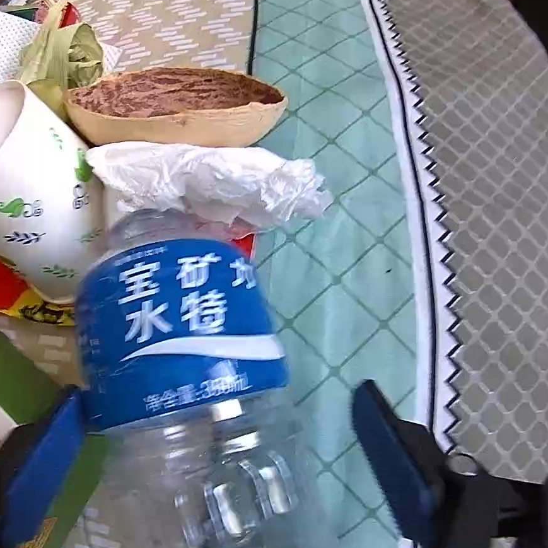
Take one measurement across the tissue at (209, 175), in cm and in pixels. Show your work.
Actual size: about 2.2 cm
Endpoints: (207, 219), (211, 147)
Apparent size = sqrt((211 - 207)^2 + (219 - 147)^2) = 72 px
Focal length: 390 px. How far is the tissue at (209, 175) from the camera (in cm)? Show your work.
Depth = focal length * actual size / apparent size = 390 * 2.2 / 72 = 11.9 cm
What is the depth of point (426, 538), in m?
0.061
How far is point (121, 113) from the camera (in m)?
0.183
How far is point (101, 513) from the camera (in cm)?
14.2
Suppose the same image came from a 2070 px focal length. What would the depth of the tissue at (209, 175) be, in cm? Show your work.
Depth = focal length * actual size / apparent size = 2070 * 2.2 / 72 = 63.2 cm
